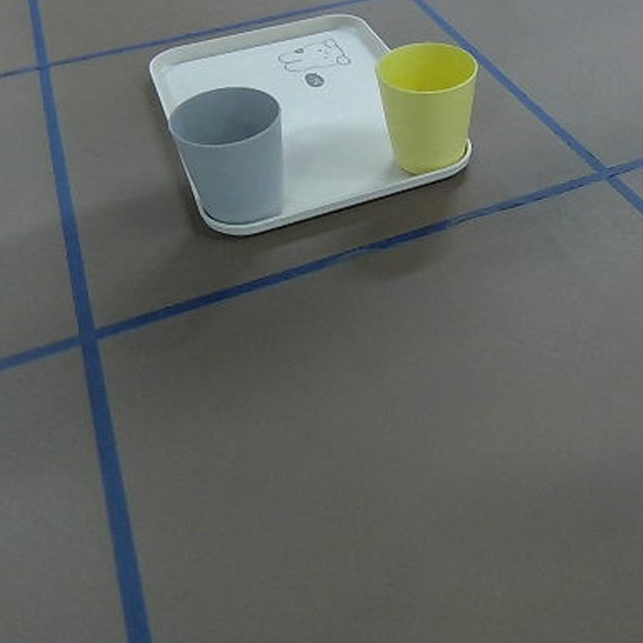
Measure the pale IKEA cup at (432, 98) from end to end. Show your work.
True size ≈ 9.8 cm
Edges: (421, 43), (446, 166)
Size in the image = √((446 - 421)² + (166 - 43)²) = 126 px
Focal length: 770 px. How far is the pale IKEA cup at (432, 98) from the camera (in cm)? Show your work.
Distance from the camera = focal length · true size / size in the image = 770 · 9.8 / 126 = 59.9 cm
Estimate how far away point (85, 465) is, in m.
0.425
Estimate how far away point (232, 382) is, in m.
0.466
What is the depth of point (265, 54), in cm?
78.0
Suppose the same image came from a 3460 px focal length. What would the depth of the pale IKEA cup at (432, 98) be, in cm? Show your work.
Distance from the camera = focal length · true size / size in the image = 3460 · 9.8 / 126 = 269.1 cm
